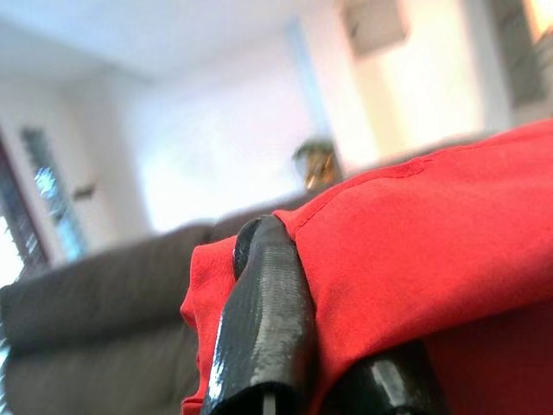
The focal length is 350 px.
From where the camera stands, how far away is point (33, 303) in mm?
906

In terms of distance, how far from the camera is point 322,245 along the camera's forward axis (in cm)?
6.5

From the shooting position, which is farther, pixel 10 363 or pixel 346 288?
pixel 10 363

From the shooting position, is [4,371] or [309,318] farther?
[4,371]

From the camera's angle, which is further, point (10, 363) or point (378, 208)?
point (10, 363)

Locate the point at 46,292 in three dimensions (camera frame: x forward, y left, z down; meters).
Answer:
(0.901, 0.603, 0.222)

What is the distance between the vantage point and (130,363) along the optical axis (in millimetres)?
847

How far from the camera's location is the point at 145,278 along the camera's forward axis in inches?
33.04

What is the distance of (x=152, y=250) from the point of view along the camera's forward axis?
85.6 cm

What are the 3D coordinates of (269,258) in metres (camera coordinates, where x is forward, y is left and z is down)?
(0.064, 0.002, 0.009)

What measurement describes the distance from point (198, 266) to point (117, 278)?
0.852 metres

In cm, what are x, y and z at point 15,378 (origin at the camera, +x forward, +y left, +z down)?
(91.9, 69.4, 45.1)

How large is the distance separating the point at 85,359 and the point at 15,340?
229 mm

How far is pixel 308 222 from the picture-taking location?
0.248 ft

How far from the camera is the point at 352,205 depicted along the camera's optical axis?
6.7 cm

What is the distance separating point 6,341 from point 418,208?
1230 mm

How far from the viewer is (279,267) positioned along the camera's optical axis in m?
0.061

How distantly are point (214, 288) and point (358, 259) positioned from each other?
0.055 m

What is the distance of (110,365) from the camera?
2.810ft

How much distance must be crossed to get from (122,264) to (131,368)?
9.89 inches
